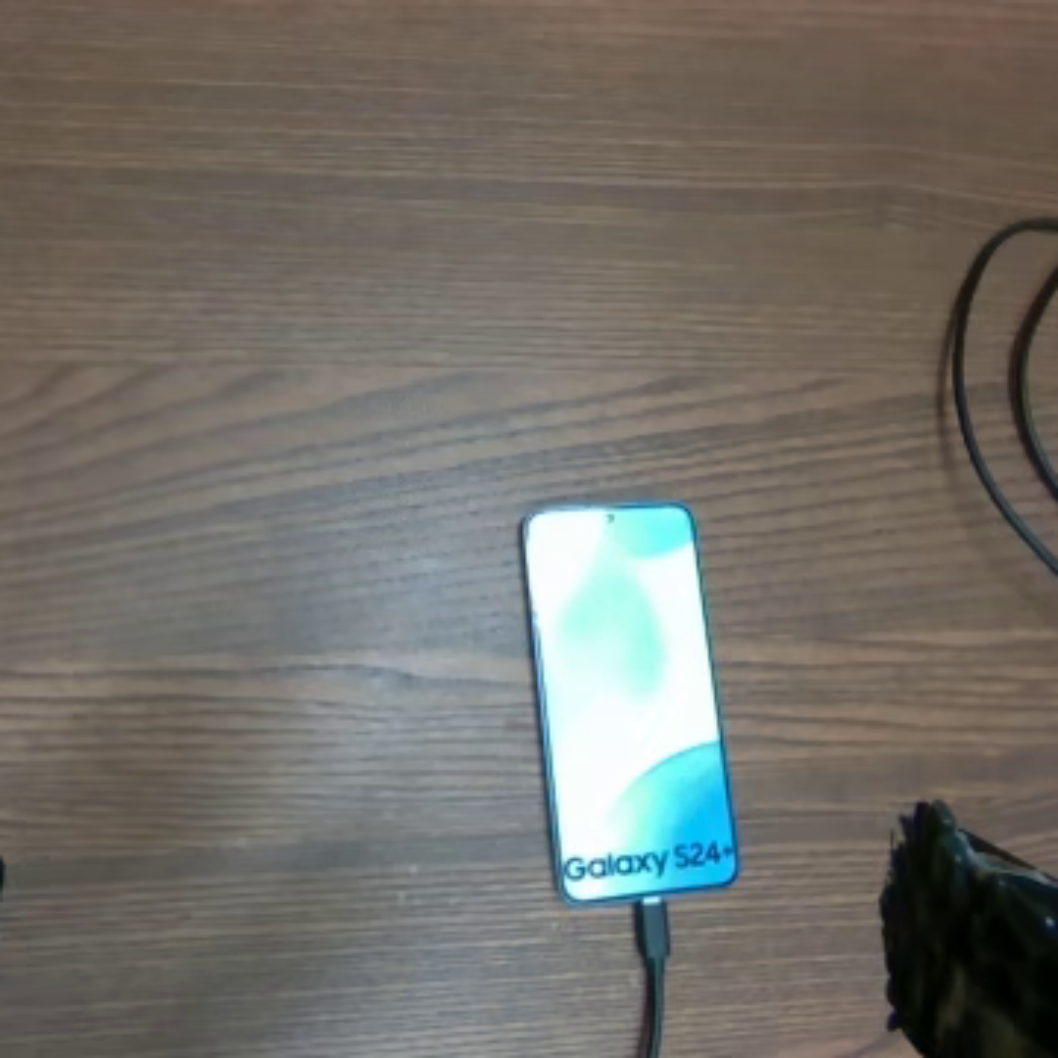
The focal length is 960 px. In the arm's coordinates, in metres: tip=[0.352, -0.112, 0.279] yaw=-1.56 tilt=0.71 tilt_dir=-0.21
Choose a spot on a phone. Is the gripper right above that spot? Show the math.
Phone: pixel (636, 706)
Going straight down, the gripper lands at: (312, 782)
Offset right in the picture ≈ 0.129 m
Offset up in the picture ≈ 0.031 m
Picture right, in the arm's axes = (cos(yaw), sin(yaw)) = (cos(-1.56), sin(-1.56)) = (0.011, -1.000)
Picture up, in the arm's axes = (-sin(yaw), cos(yaw)) = (1.000, 0.011)
Move = offset right * picture right + offset up * picture up = 0.129 * (0.011, -1.000) + 0.031 * (1.000, 0.011) = (0.032, -0.129) m
Target = tip + move = (0.352, -0.112) + (0.032, -0.129) = (0.384, -0.241) m
Length of the move = sqrt(0.032^2 + (-0.129)^2) = 0.133 m
Lined up (within 0.02 m)? 0.133 >= 0.02, so no
